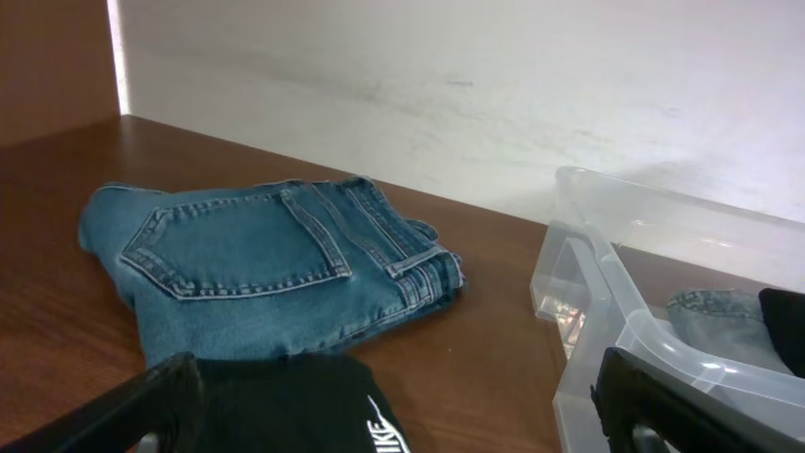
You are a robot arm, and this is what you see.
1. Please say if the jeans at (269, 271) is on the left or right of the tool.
Left
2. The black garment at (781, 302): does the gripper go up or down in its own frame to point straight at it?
Down
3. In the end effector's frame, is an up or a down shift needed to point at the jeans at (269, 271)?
Down
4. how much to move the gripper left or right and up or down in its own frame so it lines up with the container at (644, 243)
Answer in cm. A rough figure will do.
Right: 25 cm, down: 13 cm
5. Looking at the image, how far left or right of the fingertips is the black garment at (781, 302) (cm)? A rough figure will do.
Right: 34 cm
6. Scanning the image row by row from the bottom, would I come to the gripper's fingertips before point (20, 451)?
No
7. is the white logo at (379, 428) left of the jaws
Yes
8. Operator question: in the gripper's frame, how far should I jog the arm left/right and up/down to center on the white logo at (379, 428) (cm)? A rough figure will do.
Left: 1 cm, down: 14 cm
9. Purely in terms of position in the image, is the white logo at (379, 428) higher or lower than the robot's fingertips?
Lower
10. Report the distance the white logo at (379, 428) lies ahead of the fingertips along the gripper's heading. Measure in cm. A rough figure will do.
9 cm
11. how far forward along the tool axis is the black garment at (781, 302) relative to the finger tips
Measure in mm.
227 mm
